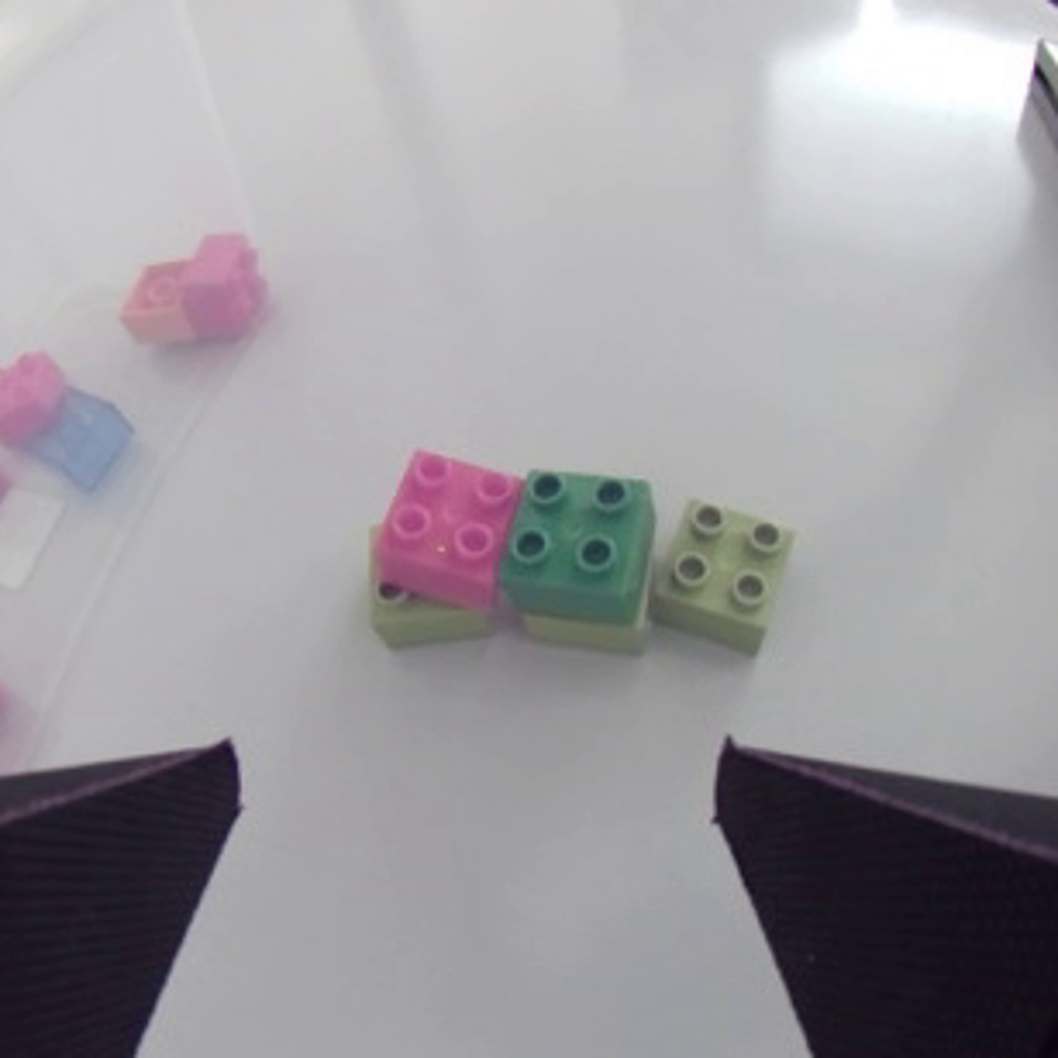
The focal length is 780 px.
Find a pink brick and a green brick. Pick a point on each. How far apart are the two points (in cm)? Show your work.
Pink brick: at (449, 515), depth ~ 19.5 cm
Green brick: at (580, 539), depth ~ 18.0 cm
Difference across the image ~ 3.1 cm
Depth difference = 19.5 - 18.0 = 1.5 cm
Distance = sqrt(difference across the image**2 + depth difference**2) = sqrt(3.1**2 + 1.5**2) = 3.4 cm
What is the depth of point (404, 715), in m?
0.216
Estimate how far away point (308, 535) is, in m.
0.250
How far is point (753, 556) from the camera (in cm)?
19.8
